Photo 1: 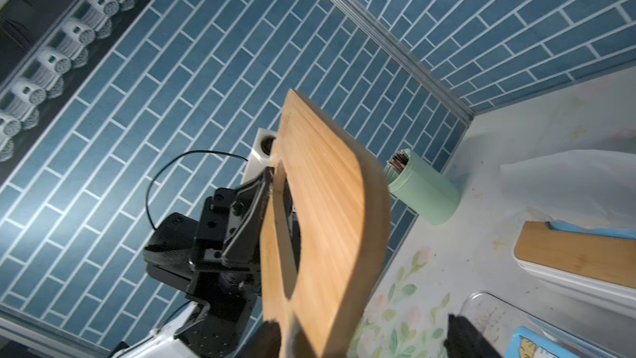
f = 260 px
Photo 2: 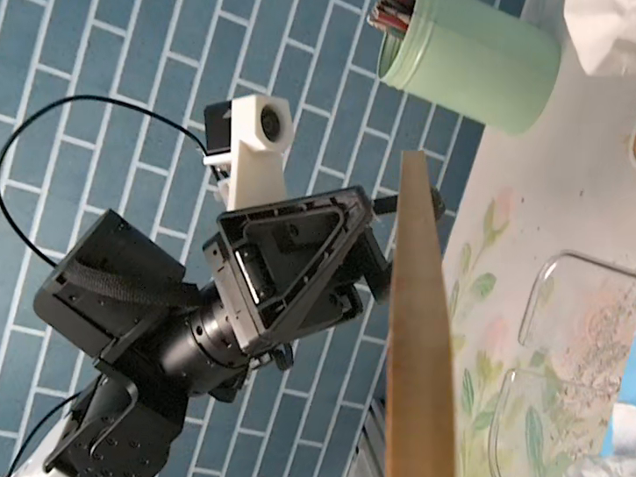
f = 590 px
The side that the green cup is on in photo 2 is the right.
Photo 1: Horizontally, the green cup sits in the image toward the right.
